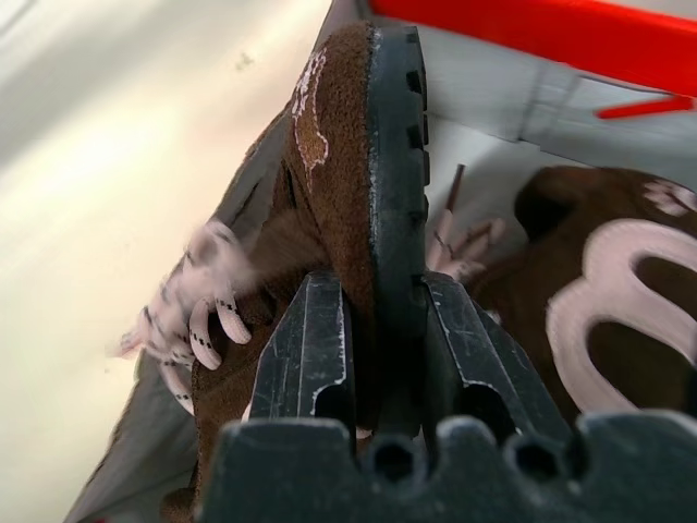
From the lens, the spot at pixel (308,318) is about 7 cm away.
In this photo, of the spot at pixel (640,281) and the spot at pixel (300,375), the more distant one is the spot at pixel (640,281).
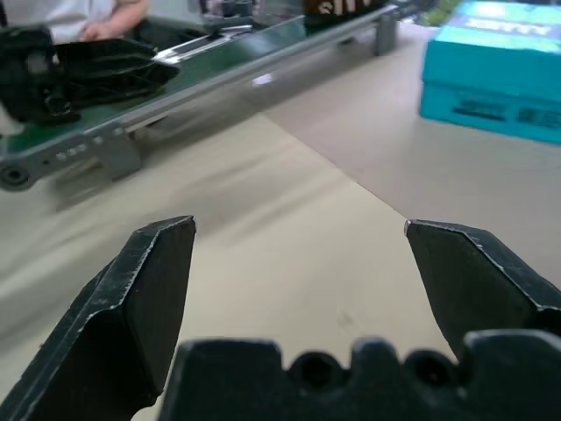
From the lens, the spot at pixel (128,118) is about 39 cm away.
In this photo, of the spot at pixel (144,184) and the spot at pixel (491,44), the more distant one is the spot at pixel (144,184).
